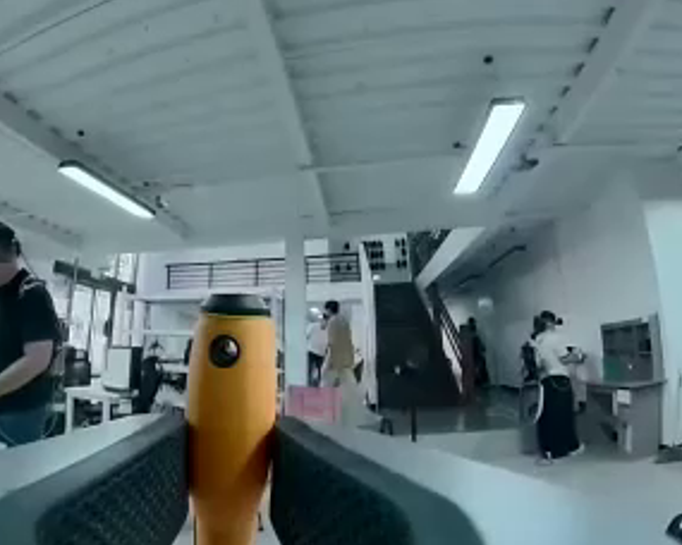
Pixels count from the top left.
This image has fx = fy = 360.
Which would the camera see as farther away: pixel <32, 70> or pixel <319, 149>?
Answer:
pixel <319, 149>
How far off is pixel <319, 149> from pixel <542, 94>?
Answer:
roughly 6.1 feet
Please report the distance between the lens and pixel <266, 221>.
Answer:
roughly 16.1 feet
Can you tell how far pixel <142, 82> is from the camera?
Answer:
roughly 6.7 feet
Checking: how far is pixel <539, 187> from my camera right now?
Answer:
roughly 13.8 feet
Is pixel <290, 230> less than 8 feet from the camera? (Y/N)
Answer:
N
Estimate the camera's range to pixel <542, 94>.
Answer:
roughly 8.6 feet
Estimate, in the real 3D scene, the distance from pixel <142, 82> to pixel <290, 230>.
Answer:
roughly 9.7 feet
